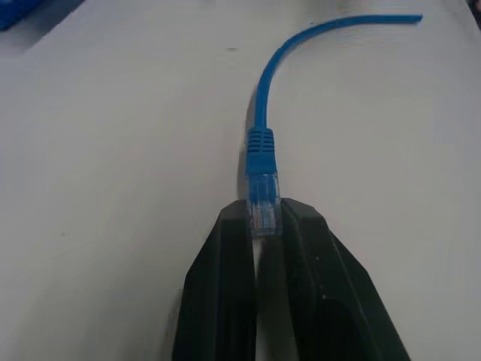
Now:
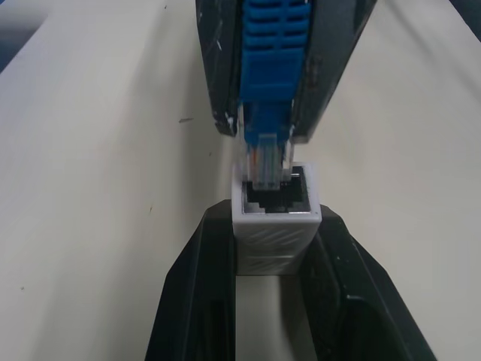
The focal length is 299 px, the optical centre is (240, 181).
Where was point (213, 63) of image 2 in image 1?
moved
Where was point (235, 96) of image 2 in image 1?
moved
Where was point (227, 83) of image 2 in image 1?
moved
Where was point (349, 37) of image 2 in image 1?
moved
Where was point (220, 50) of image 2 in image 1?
moved
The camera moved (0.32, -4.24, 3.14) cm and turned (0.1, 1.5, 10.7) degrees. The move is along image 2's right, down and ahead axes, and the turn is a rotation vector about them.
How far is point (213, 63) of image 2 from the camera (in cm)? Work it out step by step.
Match in image 1: it moved, so can't triangulate
Depth by eye ≈ 6.1 cm
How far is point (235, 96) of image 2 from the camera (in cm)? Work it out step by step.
Match in image 1: it moved, so can't triangulate
Depth by eye ≈ 6.3 cm
